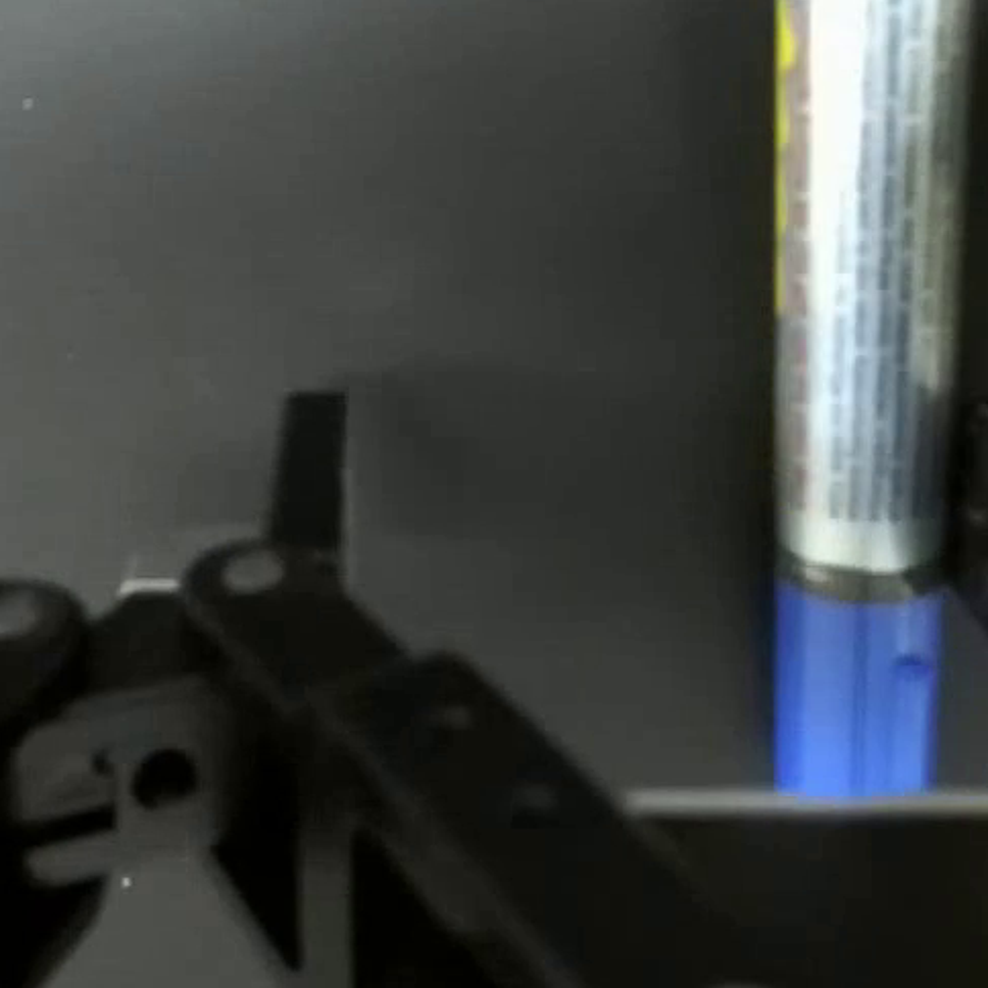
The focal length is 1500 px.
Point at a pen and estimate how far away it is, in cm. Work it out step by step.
Location: (876, 147)
Opposite edges: (777, 228), (963, 228)
Size in the image = 963 - 777 = 186 px
Actual size ≈ 1.8 cm
Distance = focal length × actual size / size in the image = 1500 × 1.8 / 186 = 14.5 cm
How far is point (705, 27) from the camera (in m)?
0.161
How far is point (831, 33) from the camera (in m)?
0.144
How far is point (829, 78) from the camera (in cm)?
14.5
